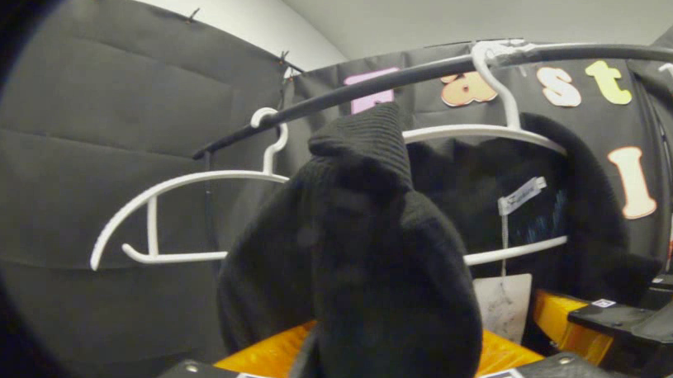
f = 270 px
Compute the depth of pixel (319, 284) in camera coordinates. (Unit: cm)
About 9.9 centimeters.
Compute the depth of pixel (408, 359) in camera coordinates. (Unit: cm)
About 7.7 centimeters.
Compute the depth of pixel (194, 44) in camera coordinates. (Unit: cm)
About 90.6 centimeters.
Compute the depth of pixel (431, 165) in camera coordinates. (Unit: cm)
About 19.0 centimeters.
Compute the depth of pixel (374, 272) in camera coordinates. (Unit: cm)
About 9.1 centimeters.
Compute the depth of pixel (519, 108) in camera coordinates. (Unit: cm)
About 80.5 centimeters.
